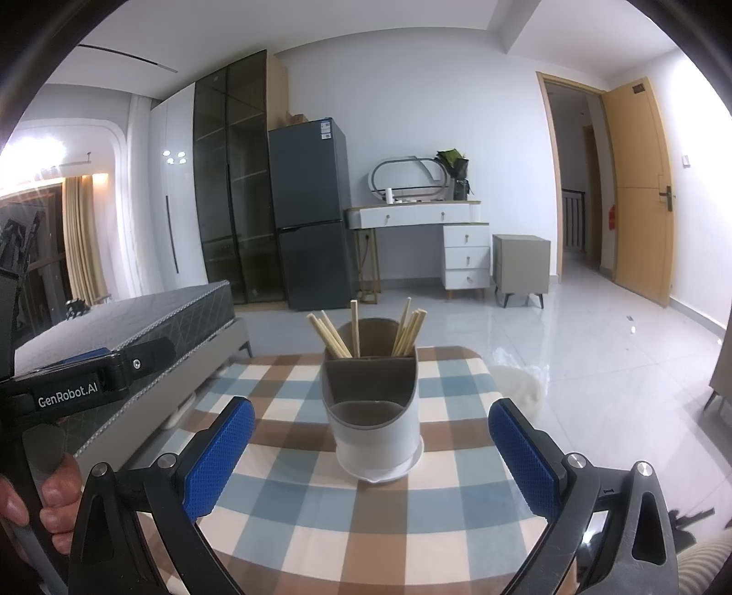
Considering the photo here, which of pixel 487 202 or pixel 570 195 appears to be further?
pixel 570 195

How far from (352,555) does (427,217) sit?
1.89 metres

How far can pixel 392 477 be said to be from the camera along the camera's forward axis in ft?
0.98

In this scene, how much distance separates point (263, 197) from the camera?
189.7cm

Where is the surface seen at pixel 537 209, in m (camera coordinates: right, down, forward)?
(1.443, -0.948, 2.040)

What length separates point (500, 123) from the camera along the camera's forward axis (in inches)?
71.55

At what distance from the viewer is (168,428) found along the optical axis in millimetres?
852

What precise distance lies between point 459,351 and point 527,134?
7.797 feet

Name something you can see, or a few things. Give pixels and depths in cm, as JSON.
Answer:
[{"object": "checked tablecloth", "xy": [366, 512], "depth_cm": 26.8}]

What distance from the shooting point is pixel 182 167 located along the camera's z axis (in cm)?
185.5

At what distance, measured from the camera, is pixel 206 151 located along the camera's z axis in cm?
178.9

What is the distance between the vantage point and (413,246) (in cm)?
238.5

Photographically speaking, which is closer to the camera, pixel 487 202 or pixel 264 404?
pixel 264 404

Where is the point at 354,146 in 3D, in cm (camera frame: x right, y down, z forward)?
(-15.6, -144.2, 206.2)

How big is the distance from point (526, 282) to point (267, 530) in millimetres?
1915

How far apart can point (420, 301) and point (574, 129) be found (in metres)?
3.76

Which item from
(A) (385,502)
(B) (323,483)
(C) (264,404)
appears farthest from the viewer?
(C) (264,404)

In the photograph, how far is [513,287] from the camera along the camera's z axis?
68.10 inches
